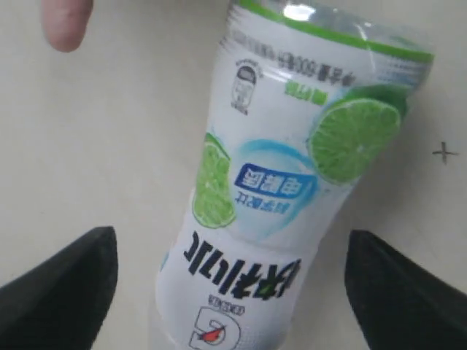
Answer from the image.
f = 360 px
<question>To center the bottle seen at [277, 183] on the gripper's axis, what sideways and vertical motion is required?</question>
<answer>right by 13 mm / up by 23 mm</answer>
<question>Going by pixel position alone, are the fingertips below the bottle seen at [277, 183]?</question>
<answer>yes</answer>
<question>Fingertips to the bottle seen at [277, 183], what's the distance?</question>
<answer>27 mm</answer>
